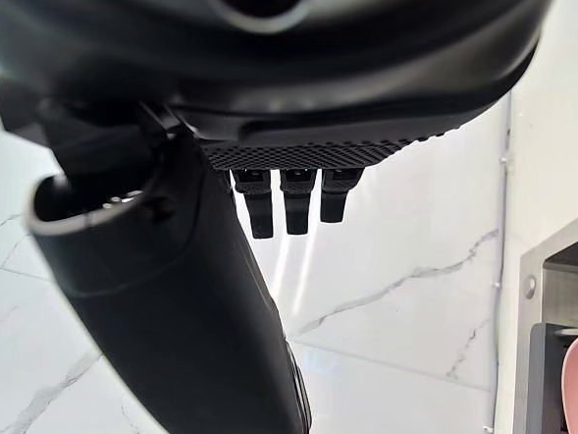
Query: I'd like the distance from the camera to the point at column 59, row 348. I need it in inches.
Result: about 19.0in
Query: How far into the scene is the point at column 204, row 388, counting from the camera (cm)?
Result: about 6.2cm
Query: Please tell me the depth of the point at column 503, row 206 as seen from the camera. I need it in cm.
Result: about 50.5cm
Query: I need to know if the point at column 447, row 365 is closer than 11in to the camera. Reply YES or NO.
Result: NO
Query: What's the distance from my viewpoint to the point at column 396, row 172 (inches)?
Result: about 22.4in
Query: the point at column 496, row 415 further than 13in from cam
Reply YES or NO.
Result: YES
